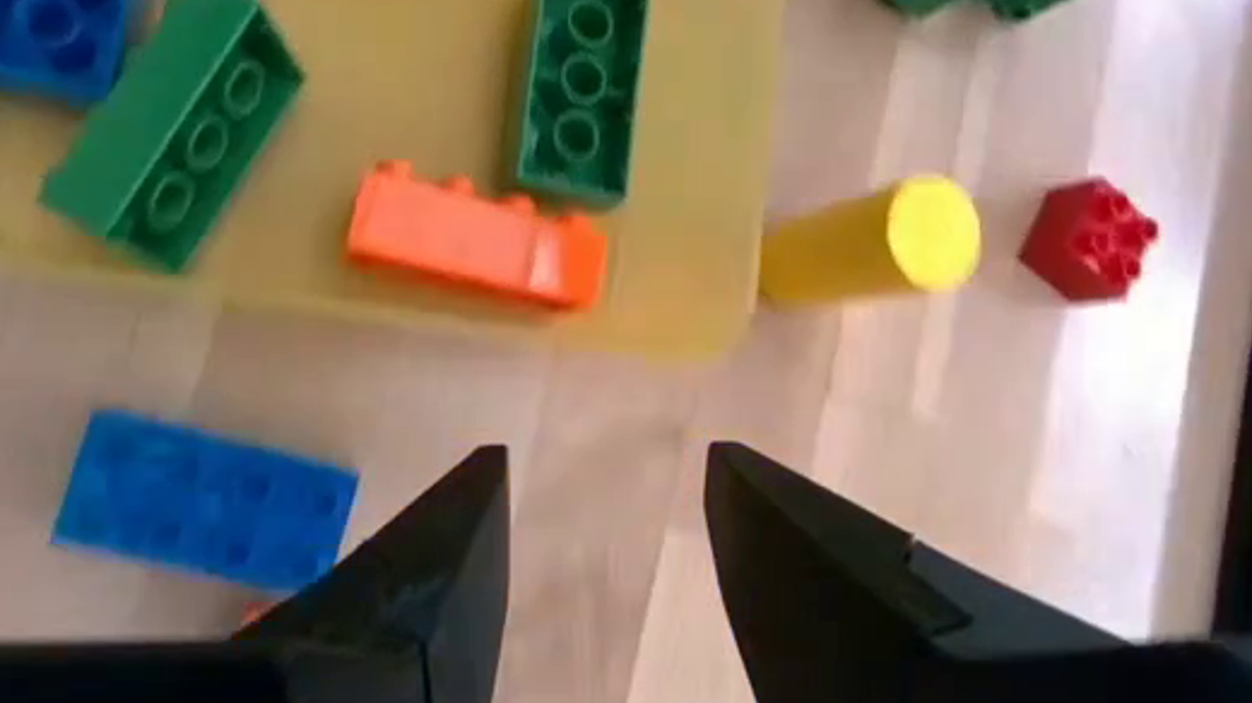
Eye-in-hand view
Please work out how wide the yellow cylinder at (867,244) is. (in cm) Around 2.6 cm across.
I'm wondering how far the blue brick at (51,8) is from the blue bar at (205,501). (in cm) Looks like 11.9 cm.
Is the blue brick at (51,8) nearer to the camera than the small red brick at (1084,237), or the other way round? The blue brick, I think.
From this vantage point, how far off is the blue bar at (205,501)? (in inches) Its depth is about 7.2 in.
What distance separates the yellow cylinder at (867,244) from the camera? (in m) That's 0.203 m.
